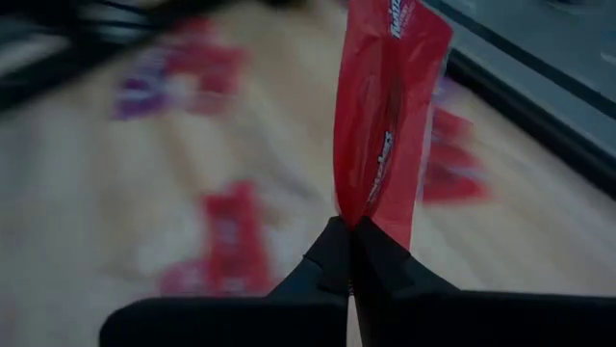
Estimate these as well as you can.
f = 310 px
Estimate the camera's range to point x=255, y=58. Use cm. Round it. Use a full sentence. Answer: In camera coordinates, point x=255, y=58 has a depth of 42 cm.
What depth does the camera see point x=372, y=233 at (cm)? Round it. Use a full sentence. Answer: Point x=372, y=233 is at a depth of 9 cm.
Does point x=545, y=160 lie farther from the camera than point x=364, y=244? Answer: yes
